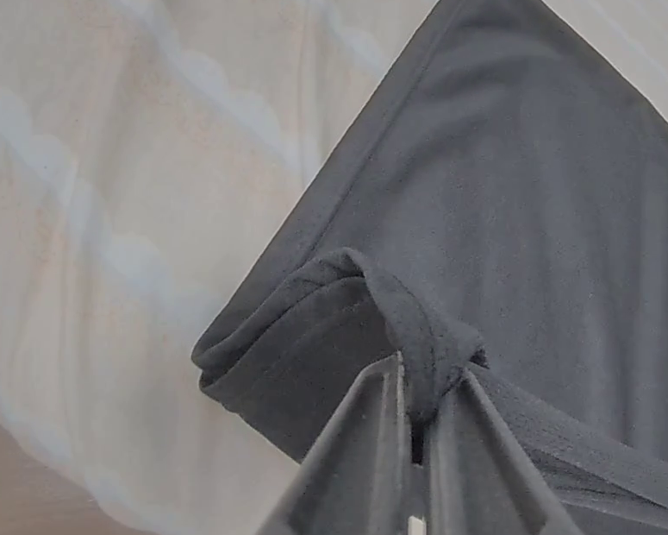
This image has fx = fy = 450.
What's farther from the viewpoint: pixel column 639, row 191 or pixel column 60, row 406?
Pixel column 639, row 191

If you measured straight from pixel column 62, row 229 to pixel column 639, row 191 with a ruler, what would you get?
0.324 m

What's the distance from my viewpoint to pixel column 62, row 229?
0.149 m

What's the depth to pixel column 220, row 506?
0.157 m

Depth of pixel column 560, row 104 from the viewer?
0.245 m

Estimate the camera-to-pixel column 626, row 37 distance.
0.310 m

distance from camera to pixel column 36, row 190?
0.147 m

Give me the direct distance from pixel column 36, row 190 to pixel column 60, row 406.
0.074 m

